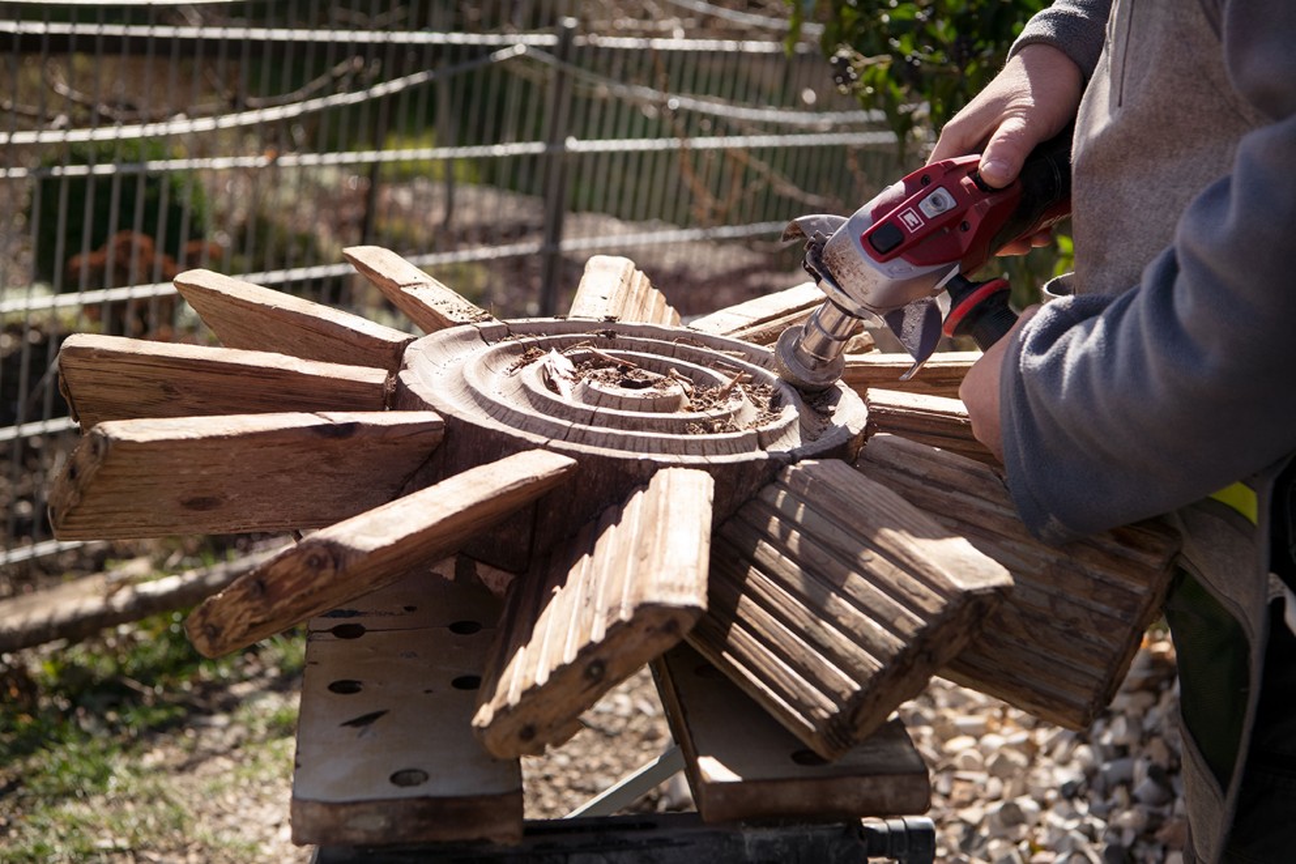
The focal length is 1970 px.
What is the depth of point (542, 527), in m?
1.35
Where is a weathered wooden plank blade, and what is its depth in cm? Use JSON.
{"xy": [234, 471], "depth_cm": 130.5}
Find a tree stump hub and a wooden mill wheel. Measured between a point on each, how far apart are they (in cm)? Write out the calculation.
Tree stump hub: at (619, 409), depth: about 140.3 cm
Wooden mill wheel: at (537, 498), depth: about 133.6 cm
Gap in the image plane: about 8.2 cm
Depth gap = 140.3 - 133.6 = 6.7 cm
Total distance = sqrt(gap in the image plane^2 + depth gap^2) = sqrt(8.2^2 + 6.7^2) = 10.6 cm
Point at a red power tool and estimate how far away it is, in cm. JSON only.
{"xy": [920, 260], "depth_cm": 138.9}
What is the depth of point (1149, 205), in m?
1.28
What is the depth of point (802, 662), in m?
1.23
